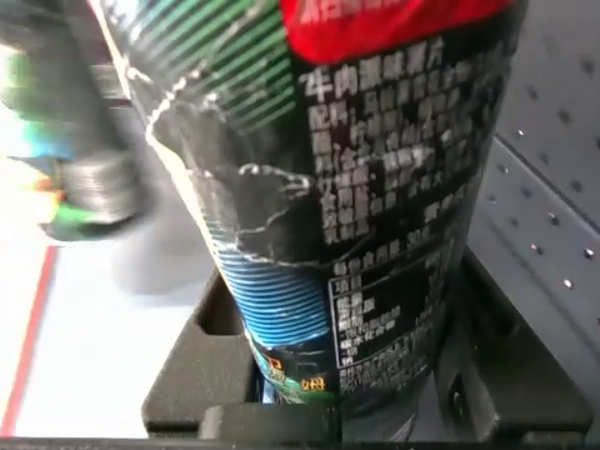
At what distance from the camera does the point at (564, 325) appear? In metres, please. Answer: 0.229 metres
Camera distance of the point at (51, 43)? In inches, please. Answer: 6.1 inches
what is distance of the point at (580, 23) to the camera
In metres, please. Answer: 0.190 metres
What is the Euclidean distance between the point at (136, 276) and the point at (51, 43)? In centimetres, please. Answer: 16.4 centimetres
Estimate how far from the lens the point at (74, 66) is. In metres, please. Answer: 0.163 metres
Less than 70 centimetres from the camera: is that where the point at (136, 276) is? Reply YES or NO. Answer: YES
